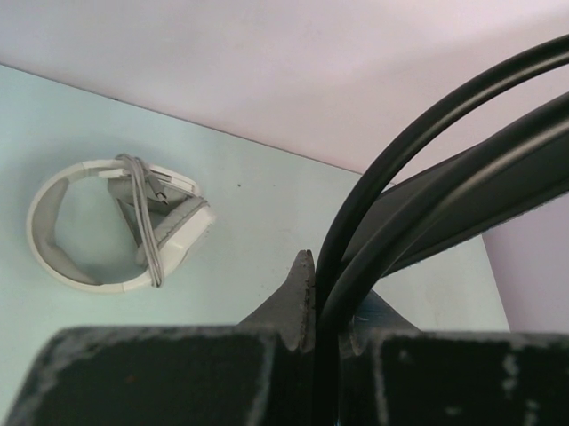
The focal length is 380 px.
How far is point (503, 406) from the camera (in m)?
0.030
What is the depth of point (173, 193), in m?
0.492
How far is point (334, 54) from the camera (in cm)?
58.7
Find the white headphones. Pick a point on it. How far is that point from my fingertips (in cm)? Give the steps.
Where the fingertips would meet: pixel (327, 259), depth ≈ 14.9 cm
White headphones: pixel (170, 194), depth ≈ 48.7 cm
Forward = object depth - fingertip depth = 48.7 - 14.9 = 33.8 cm
Right of the fingertips ≈ -20.7 cm
Down from the fingertips ≈ -4.2 cm
Straight-line distance = sqrt(forward^2 + right^2 + down^2) = sqrt(33.8^2 + (-20.7)^2 + (-4.2)^2) = 39.9 cm
